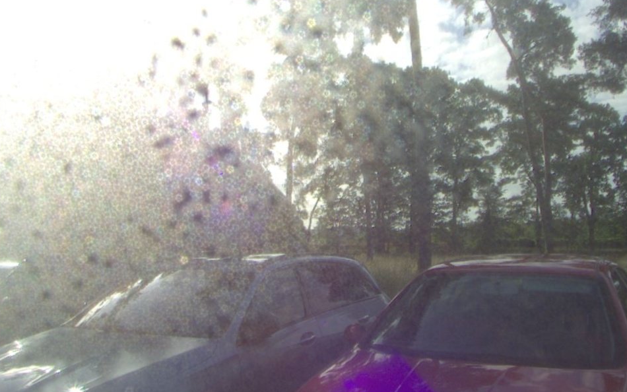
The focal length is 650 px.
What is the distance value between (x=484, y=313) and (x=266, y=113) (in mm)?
9120

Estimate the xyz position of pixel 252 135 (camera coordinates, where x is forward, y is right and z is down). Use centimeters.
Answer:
(1462, -139, -129)

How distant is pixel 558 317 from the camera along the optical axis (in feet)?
16.7

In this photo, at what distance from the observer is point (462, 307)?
185 inches

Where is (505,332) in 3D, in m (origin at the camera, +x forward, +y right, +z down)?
(4.47, 1.31, 0.90)

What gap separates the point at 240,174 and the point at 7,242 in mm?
55047

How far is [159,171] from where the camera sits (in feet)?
35.8

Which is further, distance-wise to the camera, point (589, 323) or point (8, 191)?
point (8, 191)

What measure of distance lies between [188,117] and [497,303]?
301 inches

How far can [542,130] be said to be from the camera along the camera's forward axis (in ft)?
161

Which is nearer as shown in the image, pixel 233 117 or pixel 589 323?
pixel 589 323

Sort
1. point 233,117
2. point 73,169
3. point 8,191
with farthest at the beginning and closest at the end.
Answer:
point 8,191, point 73,169, point 233,117

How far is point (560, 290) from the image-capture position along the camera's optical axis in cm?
379

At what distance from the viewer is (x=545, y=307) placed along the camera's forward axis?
5.25 meters

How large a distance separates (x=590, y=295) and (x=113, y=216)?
26.2m

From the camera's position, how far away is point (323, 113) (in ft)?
45.2

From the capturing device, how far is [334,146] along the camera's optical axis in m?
54.5

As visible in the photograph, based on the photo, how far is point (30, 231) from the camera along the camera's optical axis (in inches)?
2527

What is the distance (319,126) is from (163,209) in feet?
13.5

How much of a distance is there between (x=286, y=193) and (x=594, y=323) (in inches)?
1881

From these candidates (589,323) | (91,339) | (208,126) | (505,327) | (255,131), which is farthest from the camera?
(255,131)

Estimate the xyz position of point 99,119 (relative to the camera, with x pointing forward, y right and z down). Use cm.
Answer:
(2580, -857, -292)

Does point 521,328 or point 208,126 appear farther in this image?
point 208,126
